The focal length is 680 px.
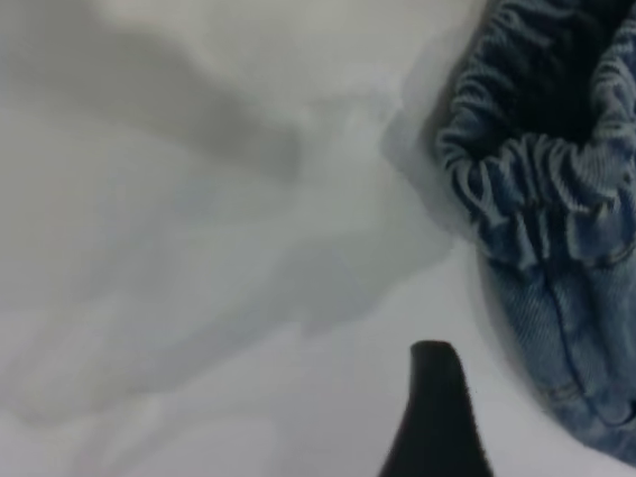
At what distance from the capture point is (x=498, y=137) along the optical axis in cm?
15.0

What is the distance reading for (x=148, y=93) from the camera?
12.4 centimetres

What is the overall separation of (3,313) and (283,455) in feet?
0.27

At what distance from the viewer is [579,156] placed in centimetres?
13.7

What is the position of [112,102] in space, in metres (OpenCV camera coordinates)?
(-0.036, -0.024, 0.122)

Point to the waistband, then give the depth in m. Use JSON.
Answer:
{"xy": [556, 186], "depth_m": 0.143}

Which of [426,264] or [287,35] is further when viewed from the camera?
[426,264]

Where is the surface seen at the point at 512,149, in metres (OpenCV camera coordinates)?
(0.041, -0.019, 0.144)

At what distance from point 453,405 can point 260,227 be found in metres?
0.06

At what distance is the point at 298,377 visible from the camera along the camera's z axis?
17.0 centimetres

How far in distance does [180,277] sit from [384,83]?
0.195 ft

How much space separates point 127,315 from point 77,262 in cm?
1.6

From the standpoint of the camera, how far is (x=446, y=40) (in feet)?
0.49

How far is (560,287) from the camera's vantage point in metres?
0.17

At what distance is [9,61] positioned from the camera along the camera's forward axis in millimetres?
112

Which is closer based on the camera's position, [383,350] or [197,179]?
[197,179]

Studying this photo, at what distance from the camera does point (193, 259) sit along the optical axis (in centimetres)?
14.2
